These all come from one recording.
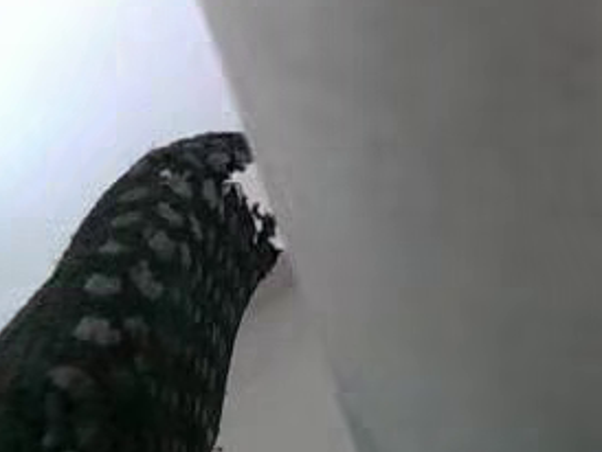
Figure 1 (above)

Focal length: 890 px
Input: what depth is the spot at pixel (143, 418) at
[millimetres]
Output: That's 67mm.
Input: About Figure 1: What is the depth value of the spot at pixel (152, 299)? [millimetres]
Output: Roughly 71mm from the viewpoint.
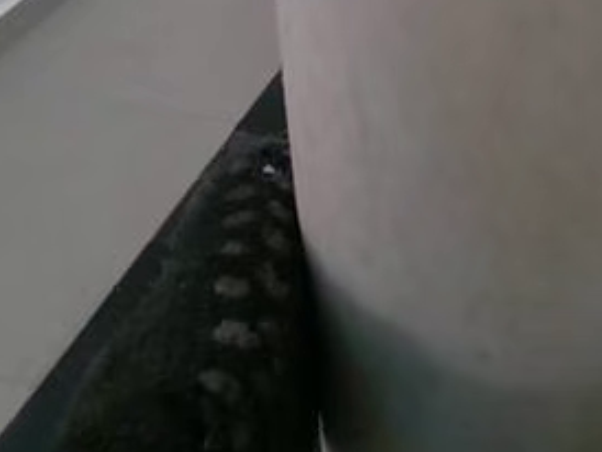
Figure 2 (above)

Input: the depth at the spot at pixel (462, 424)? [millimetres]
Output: Roughly 72mm from the viewpoint.
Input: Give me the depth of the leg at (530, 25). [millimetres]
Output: 52mm from the camera.
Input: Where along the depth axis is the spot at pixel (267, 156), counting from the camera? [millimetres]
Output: 83mm or so.
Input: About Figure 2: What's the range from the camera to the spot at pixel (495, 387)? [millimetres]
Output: It's 69mm away.
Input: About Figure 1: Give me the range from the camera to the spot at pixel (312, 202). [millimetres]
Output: The depth is 60mm.
